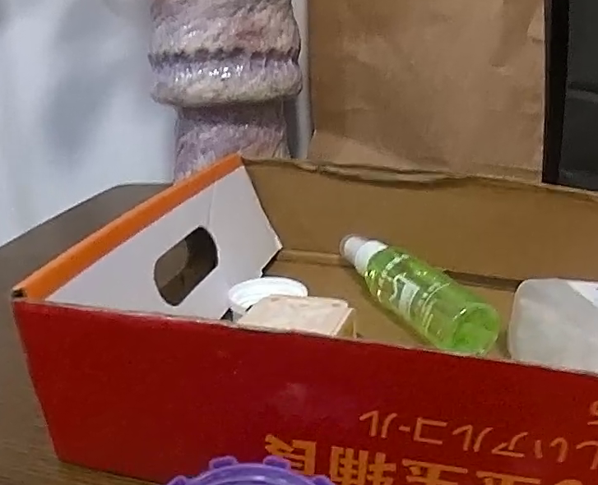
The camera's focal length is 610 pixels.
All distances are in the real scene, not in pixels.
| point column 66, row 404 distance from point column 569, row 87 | 15.9 inches |
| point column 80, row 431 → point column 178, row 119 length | 14.9 inches |
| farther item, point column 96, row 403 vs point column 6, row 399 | point column 6, row 399 |
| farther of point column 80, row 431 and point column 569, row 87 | point column 569, row 87 |
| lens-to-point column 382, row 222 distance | 15.0 inches |
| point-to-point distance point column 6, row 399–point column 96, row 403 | 3.7 inches |
